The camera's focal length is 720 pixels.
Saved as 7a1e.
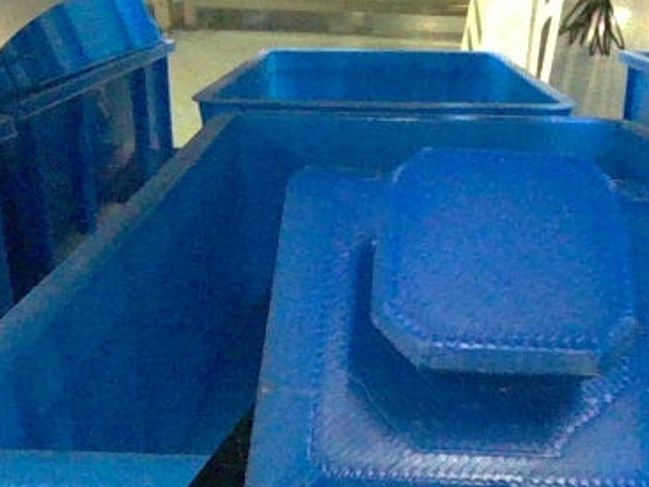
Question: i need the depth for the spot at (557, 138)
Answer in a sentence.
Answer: The spot at (557, 138) appears at a camera distance of 550 millimeters.

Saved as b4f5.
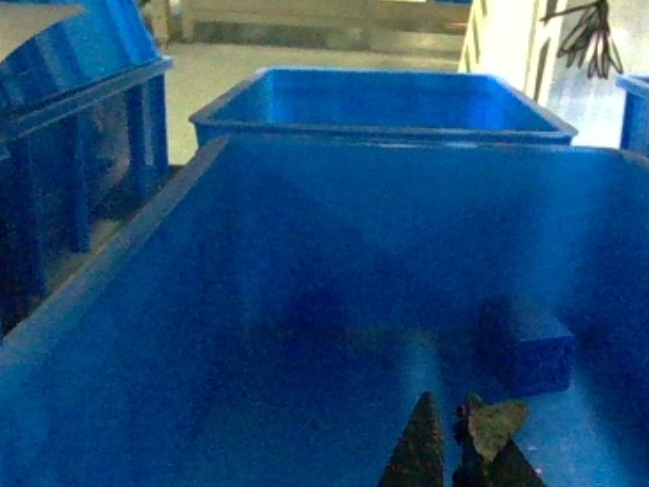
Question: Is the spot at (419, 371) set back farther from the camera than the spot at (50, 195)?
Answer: No.

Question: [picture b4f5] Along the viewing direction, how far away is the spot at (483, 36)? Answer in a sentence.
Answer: Along the camera's viewing axis, the spot at (483, 36) is 1309 millimeters out.

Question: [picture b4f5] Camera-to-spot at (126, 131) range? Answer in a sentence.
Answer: The distance between the lens and the spot at (126, 131) is 853 millimeters.

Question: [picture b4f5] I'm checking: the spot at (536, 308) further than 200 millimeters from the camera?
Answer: Yes.

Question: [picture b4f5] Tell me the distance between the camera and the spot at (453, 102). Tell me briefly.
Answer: The camera depth at the spot at (453, 102) is 950 millimeters.

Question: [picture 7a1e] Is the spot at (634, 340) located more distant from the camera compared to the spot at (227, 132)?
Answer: No.

